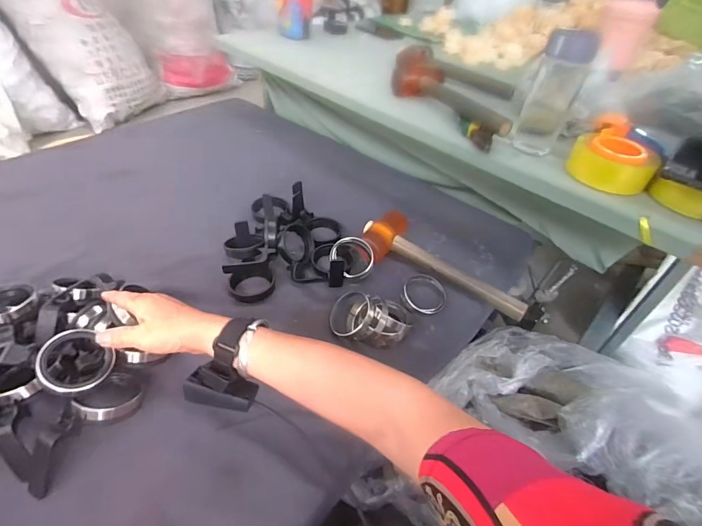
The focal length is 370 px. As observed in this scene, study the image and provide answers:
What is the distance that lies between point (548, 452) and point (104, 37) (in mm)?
2412

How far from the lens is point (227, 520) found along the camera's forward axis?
1.292 ft

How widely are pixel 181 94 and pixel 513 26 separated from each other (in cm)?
183.6

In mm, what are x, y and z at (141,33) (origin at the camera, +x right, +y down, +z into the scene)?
(-1068, -1177, 1895)

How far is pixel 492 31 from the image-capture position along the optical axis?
3.824ft

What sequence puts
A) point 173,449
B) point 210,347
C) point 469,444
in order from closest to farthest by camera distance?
point 469,444, point 210,347, point 173,449

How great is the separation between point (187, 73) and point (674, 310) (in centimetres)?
240.7

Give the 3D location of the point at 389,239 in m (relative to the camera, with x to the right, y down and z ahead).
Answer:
(0.068, -0.041, 0.657)

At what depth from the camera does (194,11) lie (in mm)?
1934

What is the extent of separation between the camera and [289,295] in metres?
0.597

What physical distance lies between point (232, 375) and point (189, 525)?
158mm

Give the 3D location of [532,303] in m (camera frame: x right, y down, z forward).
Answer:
(0.446, 0.099, 0.916)

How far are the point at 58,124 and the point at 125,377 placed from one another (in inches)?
77.89

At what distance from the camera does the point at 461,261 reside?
69.1 centimetres

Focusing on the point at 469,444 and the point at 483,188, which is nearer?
the point at 469,444

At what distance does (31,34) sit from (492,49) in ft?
6.662

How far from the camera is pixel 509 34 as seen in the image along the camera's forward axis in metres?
1.141

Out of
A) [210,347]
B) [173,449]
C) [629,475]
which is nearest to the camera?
[210,347]

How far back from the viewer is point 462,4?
1397 millimetres

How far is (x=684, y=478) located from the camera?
1.601 ft

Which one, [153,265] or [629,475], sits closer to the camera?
[629,475]

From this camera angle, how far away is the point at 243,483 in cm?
41.4

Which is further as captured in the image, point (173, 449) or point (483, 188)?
point (483, 188)
